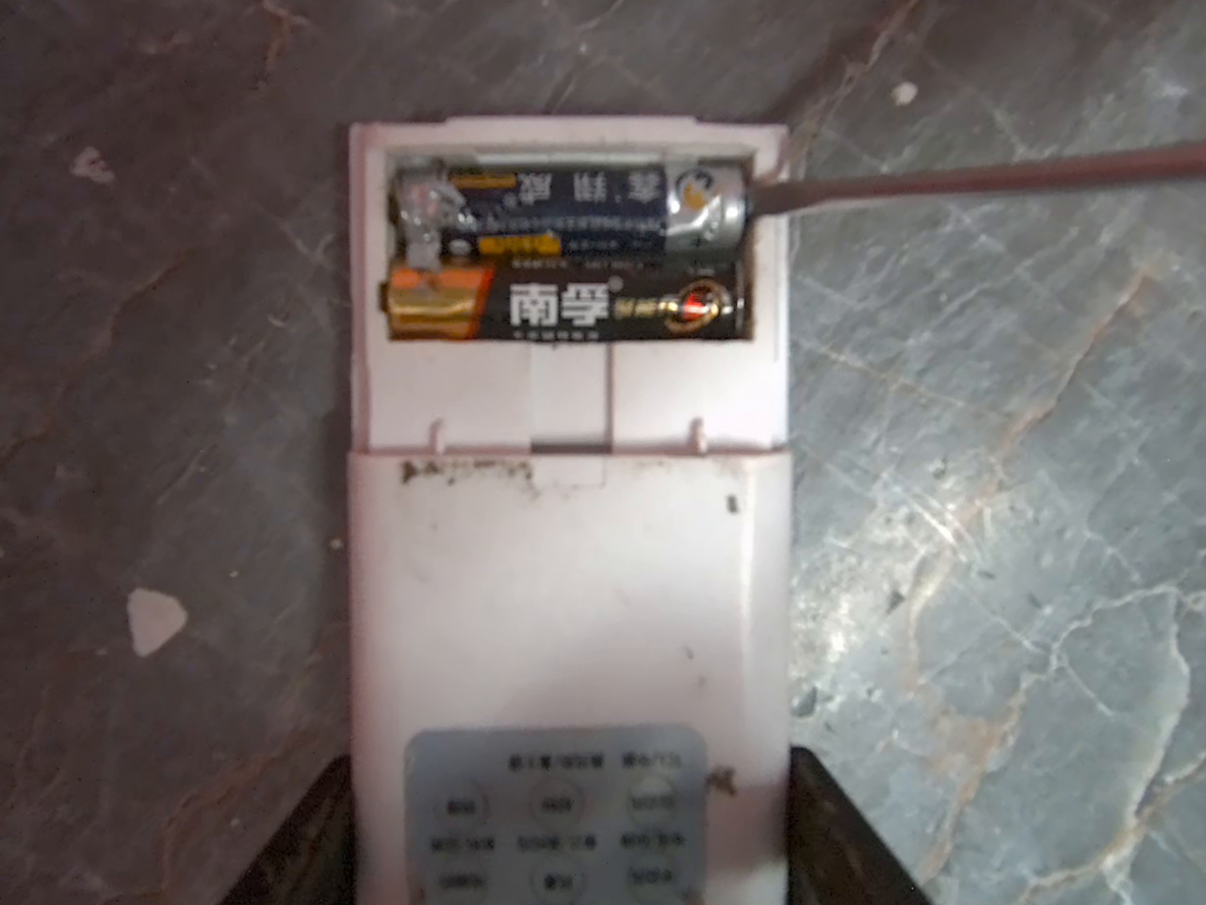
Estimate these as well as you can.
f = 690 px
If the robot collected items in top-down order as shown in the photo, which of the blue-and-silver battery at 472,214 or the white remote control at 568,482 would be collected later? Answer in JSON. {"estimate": "the white remote control"}
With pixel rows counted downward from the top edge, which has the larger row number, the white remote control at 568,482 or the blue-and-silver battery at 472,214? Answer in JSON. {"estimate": "the white remote control"}
